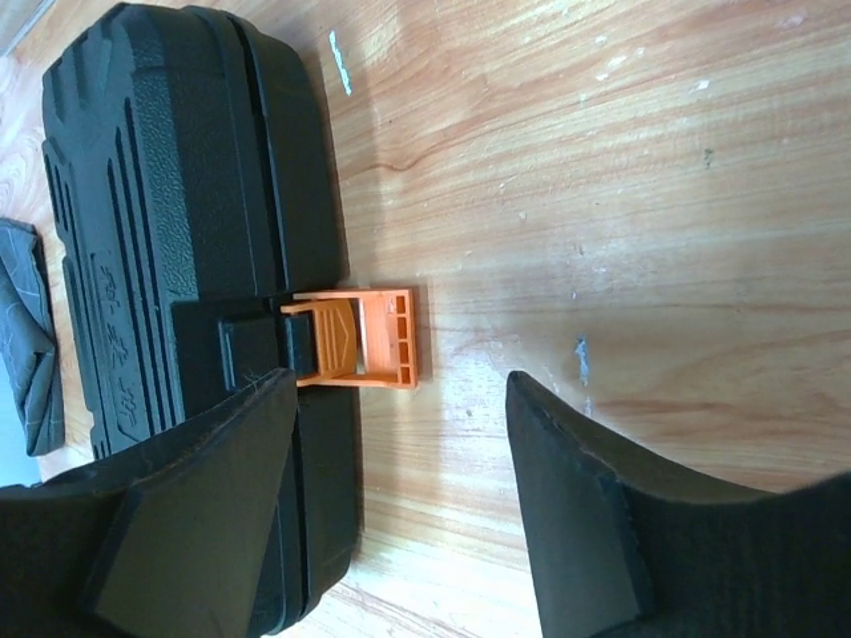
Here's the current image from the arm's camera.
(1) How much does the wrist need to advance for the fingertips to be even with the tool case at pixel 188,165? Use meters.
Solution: approximately 0.061 m
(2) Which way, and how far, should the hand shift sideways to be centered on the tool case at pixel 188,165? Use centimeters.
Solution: left 6.8 cm
